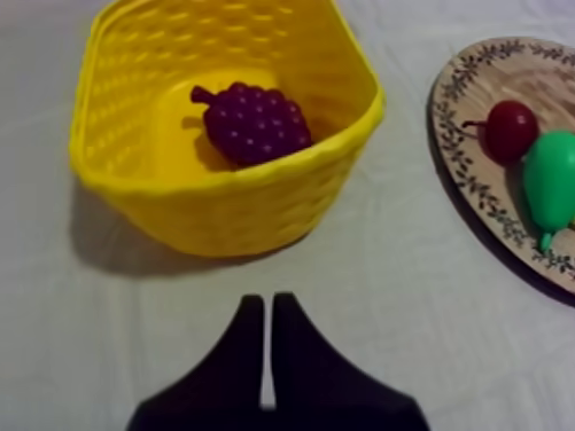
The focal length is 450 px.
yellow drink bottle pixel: yellow drink bottle not visible
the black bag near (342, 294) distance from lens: not visible
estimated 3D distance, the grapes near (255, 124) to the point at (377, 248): 12.9cm
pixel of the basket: (214, 212)
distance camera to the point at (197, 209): 24.0cm
